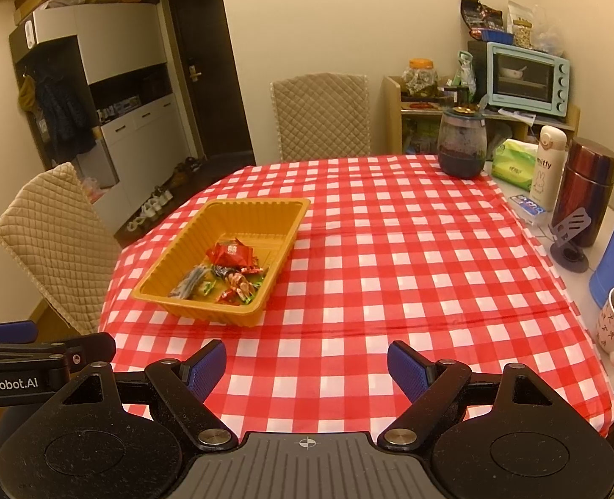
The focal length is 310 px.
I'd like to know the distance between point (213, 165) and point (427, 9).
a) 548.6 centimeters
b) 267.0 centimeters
b)
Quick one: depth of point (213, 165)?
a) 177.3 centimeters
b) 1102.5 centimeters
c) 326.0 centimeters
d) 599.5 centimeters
c)
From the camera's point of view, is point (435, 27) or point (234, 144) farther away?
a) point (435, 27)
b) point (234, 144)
b)
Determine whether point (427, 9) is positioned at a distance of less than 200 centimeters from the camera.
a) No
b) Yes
b)
